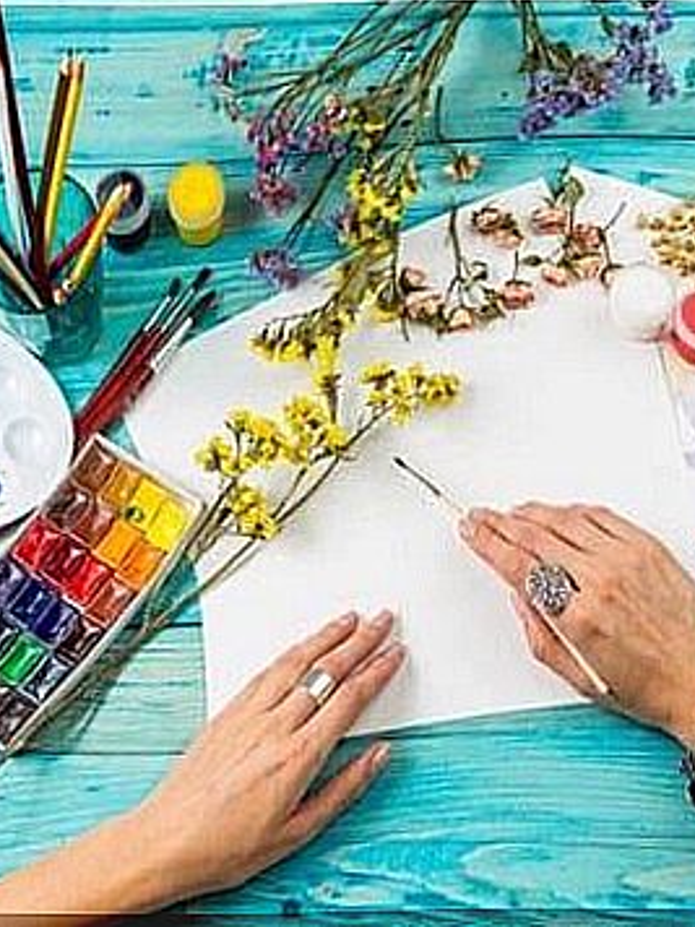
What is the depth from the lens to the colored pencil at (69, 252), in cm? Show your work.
Edge pixels: (93, 222), (49, 271)
True size across the line of sight ≈ 4.1 cm
Apparent size = √((93 − 49)² + (271 − 222)²) = 66 px
Focal length ≈ 2230 px
Depth = focal length × true size / apparent size = 2230 × 4.1 / 66 = 138.5 cm
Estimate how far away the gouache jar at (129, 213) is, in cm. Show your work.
Edge pixels: (114, 170), (136, 250)
True size across the line of sight ≈ 5.3 cm
Apparent size = √((136 − 114)² + (250 − 170)²) = 83 px
Depth = focal length × true size / apparent size = 2230 × 5.3 / 83 = 142.4 cm
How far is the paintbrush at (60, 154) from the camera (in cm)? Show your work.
Edge pixels: (80, 57), (45, 258)
True size across the line of sight ≈ 12.5 cm
Apparent size = √((80 − 45)² + (258 − 57)²) = 204 px
Depth = focal length × true size / apparent size = 2230 × 12.5 / 204 = 136.6 cm
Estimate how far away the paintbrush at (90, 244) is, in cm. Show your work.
Edge pixels: (126, 183), (60, 304)
True size across the line of sight ≈ 8.5 cm
Apparent size = √((126 − 60)² + (304 − 183)²) = 138 px
Depth = focal length × true size / apparent size = 2230 × 8.5 / 138 = 137.4 cm
